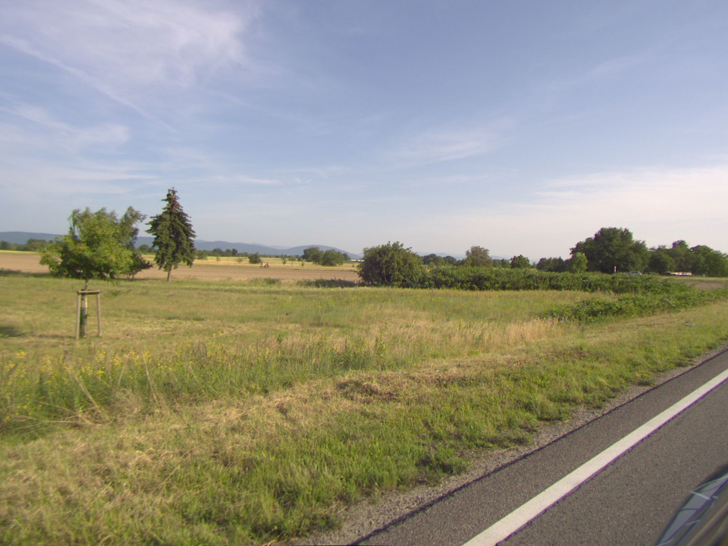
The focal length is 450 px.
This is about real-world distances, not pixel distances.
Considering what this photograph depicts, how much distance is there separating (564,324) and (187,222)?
41.7 m

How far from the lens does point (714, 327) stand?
42.2 ft

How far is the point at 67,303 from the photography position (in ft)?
72.0

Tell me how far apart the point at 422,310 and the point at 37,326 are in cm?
1497

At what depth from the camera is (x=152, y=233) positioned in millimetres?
45930

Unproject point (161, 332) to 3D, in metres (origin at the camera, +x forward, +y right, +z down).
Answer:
(14.15, -6.48, 1.83)

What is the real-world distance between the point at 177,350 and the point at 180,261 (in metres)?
37.3

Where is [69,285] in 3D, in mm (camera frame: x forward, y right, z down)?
(32359, -21779, 891)

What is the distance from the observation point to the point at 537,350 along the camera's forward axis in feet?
31.5

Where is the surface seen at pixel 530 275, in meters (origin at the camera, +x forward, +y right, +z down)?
(38.54, 13.91, 0.15)

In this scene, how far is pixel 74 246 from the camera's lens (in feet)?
42.2

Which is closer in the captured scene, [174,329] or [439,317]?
[174,329]

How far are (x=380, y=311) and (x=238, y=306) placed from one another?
7.37 metres

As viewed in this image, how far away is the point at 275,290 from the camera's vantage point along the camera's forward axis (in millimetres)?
34195

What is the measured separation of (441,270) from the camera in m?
40.7

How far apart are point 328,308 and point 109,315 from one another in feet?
30.9

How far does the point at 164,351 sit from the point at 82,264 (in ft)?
12.8

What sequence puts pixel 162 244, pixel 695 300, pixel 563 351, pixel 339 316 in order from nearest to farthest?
pixel 563 351
pixel 339 316
pixel 695 300
pixel 162 244

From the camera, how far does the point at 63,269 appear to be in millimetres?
12661

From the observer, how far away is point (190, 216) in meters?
47.0

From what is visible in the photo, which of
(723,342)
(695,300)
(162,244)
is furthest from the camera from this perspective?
(162,244)

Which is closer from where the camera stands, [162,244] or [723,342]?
[723,342]

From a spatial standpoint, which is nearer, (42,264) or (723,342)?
(723,342)
